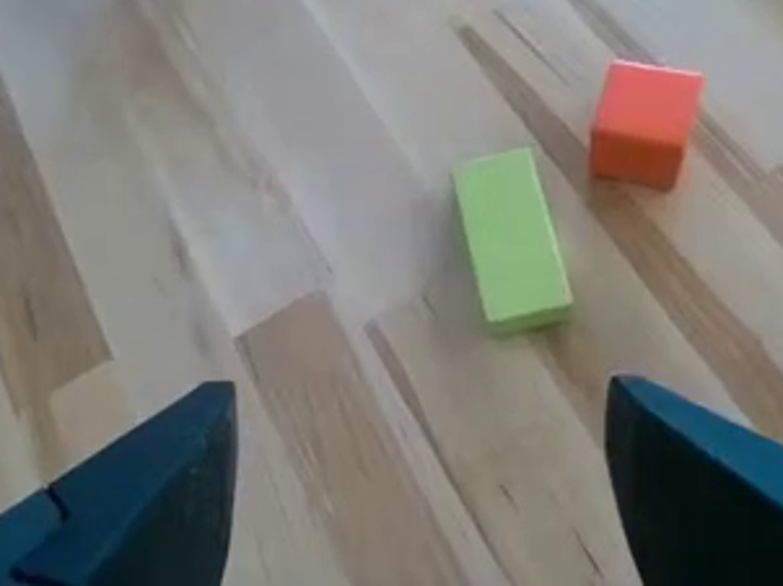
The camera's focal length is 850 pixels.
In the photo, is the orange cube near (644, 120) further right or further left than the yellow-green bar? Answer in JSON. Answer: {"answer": "right"}
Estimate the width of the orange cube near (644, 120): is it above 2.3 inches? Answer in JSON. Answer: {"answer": false}
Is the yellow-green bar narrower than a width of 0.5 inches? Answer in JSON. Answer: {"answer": false}
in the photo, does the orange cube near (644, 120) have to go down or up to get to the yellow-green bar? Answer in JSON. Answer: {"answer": "down"}
